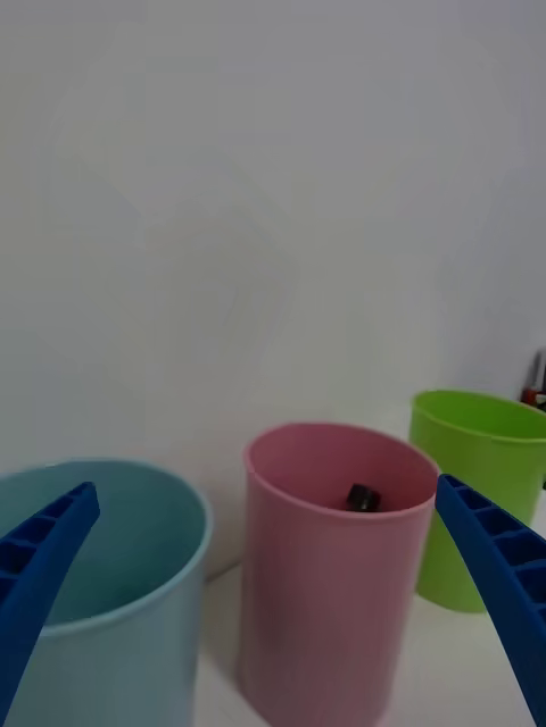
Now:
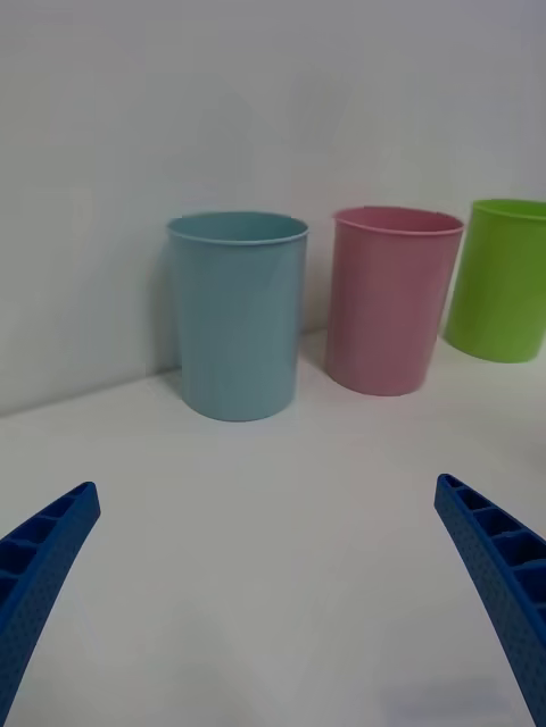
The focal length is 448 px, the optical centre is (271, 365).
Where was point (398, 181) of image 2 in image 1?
[316, 370]
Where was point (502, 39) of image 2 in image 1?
[411, 217]
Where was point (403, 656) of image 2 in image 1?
out of view
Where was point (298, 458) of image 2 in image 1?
out of view
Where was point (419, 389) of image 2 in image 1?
[386, 705]
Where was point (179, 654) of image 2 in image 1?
out of view
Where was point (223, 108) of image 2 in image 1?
[59, 305]
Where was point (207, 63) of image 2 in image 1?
[28, 241]
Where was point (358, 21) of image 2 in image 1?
[262, 192]
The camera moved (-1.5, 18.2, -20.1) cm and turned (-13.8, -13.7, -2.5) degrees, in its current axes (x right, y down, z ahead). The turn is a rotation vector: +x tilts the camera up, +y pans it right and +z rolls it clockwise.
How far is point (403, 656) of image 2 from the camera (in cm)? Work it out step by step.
In image 1: out of view, so can't triangulate
Depth: about 30.7 cm
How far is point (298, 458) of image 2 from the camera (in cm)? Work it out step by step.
In image 1: out of view, so can't triangulate
Depth: about 49.6 cm
